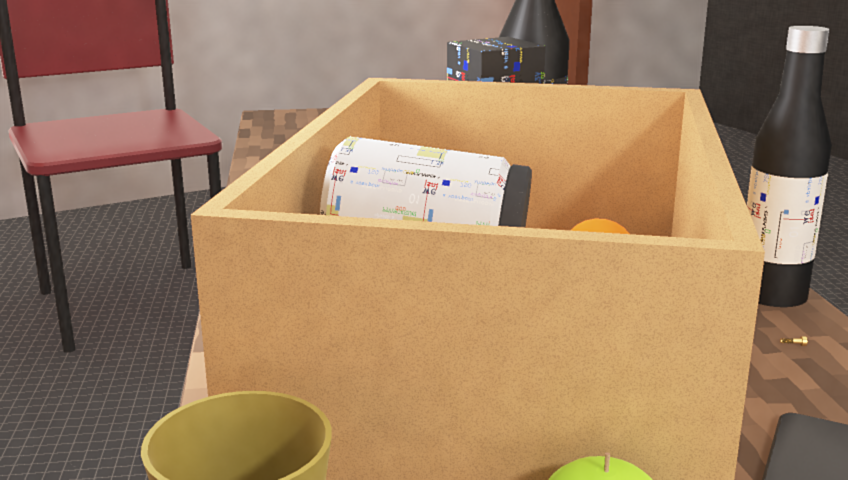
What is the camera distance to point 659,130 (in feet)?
2.734

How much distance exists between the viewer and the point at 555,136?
853 millimetres

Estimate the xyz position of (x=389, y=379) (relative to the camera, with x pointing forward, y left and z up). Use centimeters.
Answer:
(52.5, 1.9, -7.8)

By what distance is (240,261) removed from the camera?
51.7 centimetres

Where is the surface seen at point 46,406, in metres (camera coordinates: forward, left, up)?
(1.972, 0.793, -0.350)

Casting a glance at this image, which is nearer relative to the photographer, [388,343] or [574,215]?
[388,343]

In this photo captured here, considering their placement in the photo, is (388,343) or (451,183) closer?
(388,343)

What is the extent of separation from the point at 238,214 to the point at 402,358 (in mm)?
120

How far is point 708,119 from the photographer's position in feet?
2.364

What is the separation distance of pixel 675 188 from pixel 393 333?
425 millimetres

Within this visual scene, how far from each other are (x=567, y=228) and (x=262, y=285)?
42.7 centimetres

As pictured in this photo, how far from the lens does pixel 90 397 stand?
2.007 m

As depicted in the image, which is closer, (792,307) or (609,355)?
(609,355)

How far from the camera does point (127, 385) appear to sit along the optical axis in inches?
80.89

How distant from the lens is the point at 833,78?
372.5 cm

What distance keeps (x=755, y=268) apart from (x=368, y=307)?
0.201 meters

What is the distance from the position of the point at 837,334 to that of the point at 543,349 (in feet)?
1.215

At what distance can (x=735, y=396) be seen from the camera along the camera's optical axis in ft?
1.605

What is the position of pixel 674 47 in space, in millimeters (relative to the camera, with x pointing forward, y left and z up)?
(4230, -1129, 868)

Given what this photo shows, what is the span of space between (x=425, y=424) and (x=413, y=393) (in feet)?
0.067

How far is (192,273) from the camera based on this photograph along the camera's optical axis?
264.9 cm

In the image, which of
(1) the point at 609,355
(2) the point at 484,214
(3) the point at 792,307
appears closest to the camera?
(1) the point at 609,355

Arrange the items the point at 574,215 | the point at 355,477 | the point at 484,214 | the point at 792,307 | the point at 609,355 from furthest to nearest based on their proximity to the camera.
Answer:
the point at 574,215, the point at 792,307, the point at 484,214, the point at 355,477, the point at 609,355
